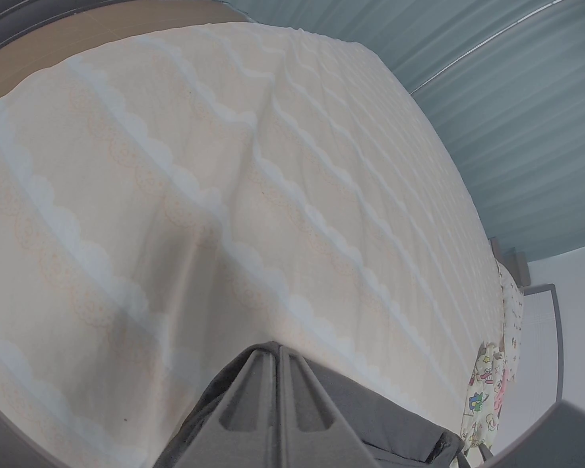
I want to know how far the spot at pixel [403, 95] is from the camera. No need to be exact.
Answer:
Approximately 72 centimetres.
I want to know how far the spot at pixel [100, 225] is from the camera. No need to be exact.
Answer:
Approximately 9 centimetres.
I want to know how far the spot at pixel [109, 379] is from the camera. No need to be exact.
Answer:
Approximately 7 centimetres.
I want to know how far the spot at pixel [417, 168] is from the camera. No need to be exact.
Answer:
Approximately 42 centimetres.
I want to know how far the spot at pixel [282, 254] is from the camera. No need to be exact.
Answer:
Approximately 15 centimetres.
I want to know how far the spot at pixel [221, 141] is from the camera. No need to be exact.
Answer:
Approximately 15 centimetres.
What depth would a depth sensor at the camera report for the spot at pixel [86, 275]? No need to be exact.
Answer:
Approximately 8 centimetres.
